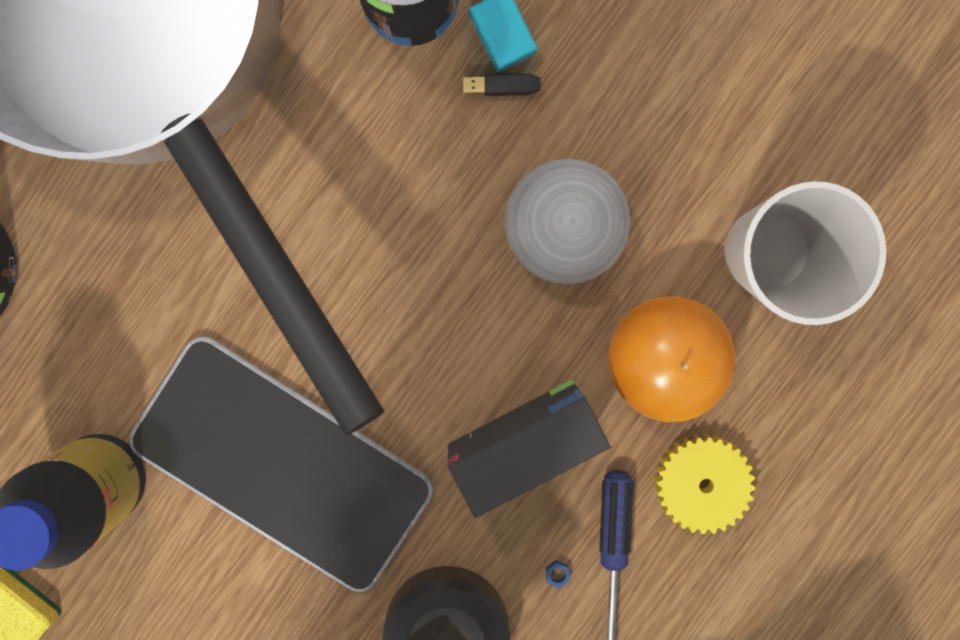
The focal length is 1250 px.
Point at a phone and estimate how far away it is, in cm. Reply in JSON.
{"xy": [280, 464], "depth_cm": 70.1}
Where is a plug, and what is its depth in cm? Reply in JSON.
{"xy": [502, 84], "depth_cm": 68.6}
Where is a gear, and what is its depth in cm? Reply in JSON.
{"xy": [712, 498], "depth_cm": 70.3}
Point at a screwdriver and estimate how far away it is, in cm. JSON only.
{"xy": [615, 533], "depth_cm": 70.0}
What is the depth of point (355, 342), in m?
0.706
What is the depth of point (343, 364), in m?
0.588
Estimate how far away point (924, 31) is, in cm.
70.1
